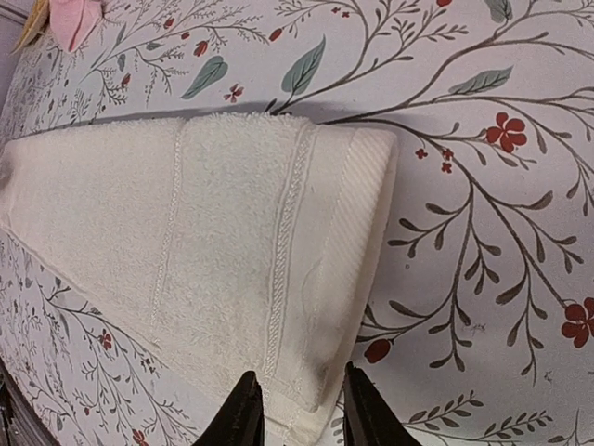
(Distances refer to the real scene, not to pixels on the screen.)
From point 335,27 to point 534,225 it is 119 mm.
Relative to the camera, point 294,62 sits at a depth of 136 mm.
Weighing point 534,225 against point 70,166 for camera distance, the nearer is point 534,225.
The distance from the camera to point 507,352 is 89 mm.
The z-distance from the camera to point 397,105 is 114 mm.
